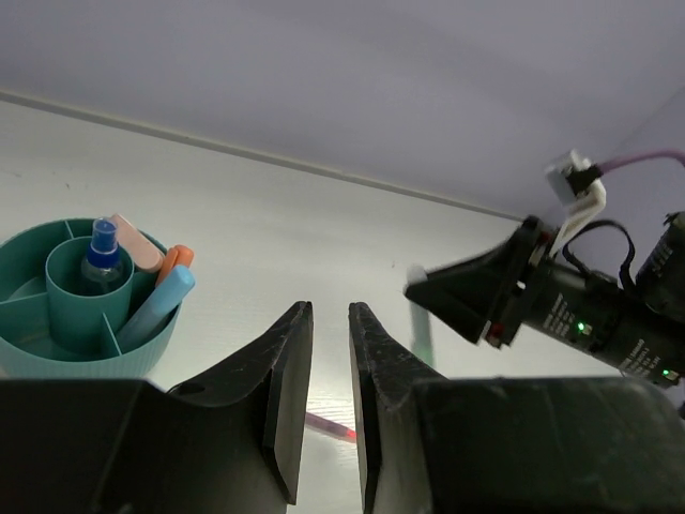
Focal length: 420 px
Determine whether point <492, 235> or point <348, 497> is closer to the camera.
Answer:
Point <348, 497>
Quick one: point <548, 342> or point <61, 210>, which is farther out from the camera?
Answer:
Point <548, 342>
Compute the depth of point <615, 331> in camera coordinates. (in mm)
Answer:
294 mm
Can you tell how far point <158, 41> is from the camera? (in mm)
Answer:
569 mm
